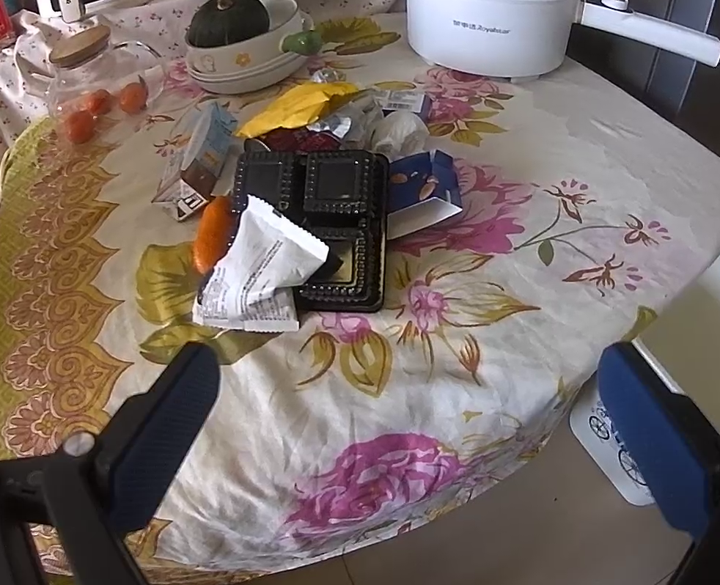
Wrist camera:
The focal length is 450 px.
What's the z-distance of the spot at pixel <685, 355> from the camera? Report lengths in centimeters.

50.0

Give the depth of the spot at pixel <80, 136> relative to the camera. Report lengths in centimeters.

46.4

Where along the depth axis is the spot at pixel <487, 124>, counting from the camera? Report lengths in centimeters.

42.9

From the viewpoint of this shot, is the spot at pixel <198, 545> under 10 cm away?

No.

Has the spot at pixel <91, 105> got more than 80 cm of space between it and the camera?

No.

